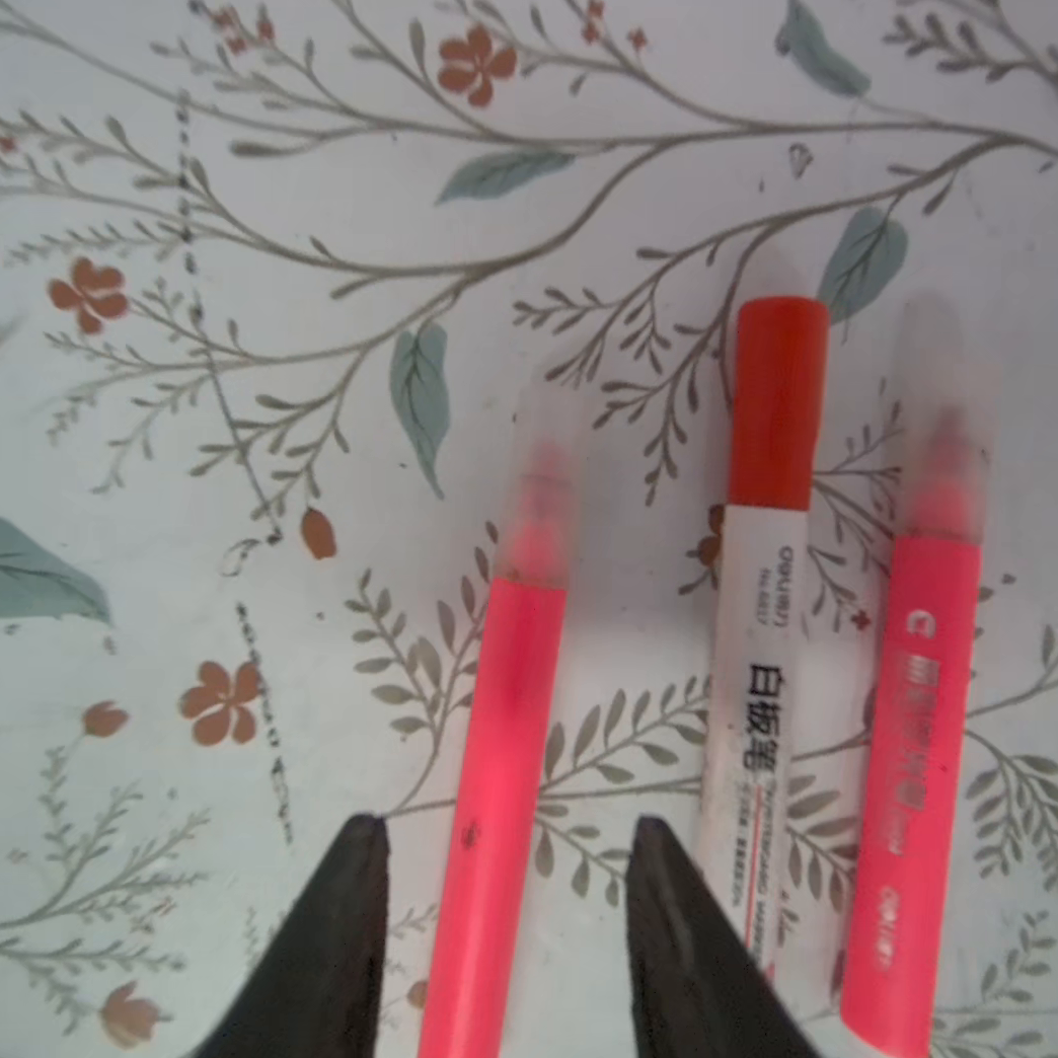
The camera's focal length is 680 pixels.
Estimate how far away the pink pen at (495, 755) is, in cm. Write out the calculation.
Real size ≈ 1.5 cm
Edges: (464, 751), (542, 763)
Apparent size = sqrt((542 - 464)^2 + (763 - 751)^2) = 79 px
Depth = focal length * real size / apparent size = 680 * 1.5 / 79 = 12.9 cm
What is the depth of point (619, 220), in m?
0.143
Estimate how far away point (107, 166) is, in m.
0.137
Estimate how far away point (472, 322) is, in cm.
14.1
